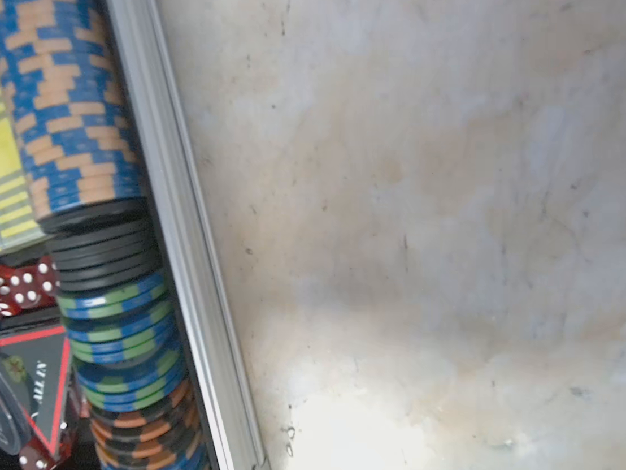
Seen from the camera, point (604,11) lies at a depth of 0.119 m.
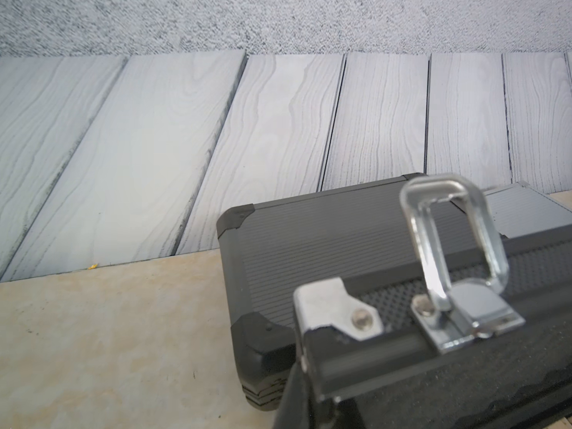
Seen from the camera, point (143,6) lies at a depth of 0.299 m.
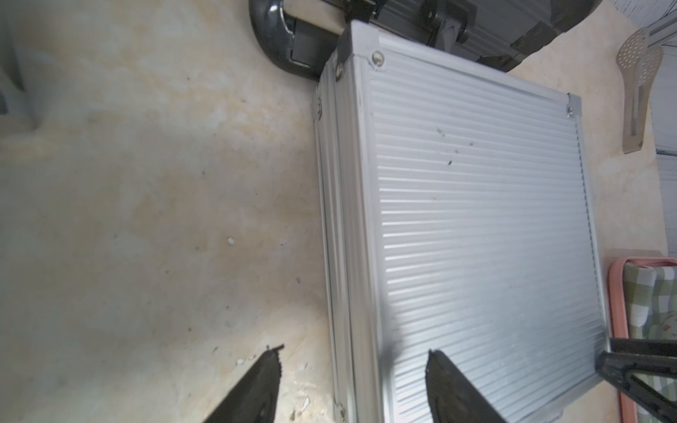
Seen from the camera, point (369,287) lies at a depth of 0.102 m.
